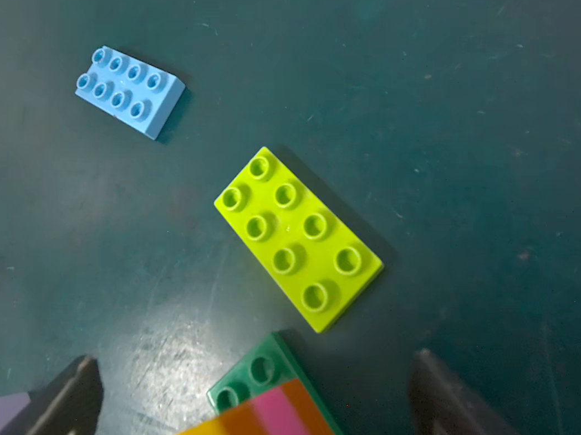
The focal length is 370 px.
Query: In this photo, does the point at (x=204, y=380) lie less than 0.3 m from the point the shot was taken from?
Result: yes
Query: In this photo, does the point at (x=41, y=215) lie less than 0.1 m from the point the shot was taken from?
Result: no
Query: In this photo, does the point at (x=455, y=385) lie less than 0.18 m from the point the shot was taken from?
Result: yes
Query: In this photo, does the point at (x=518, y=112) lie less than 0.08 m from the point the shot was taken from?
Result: no
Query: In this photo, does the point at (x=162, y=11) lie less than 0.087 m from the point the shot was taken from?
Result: no
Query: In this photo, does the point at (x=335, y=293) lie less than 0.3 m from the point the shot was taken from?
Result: yes
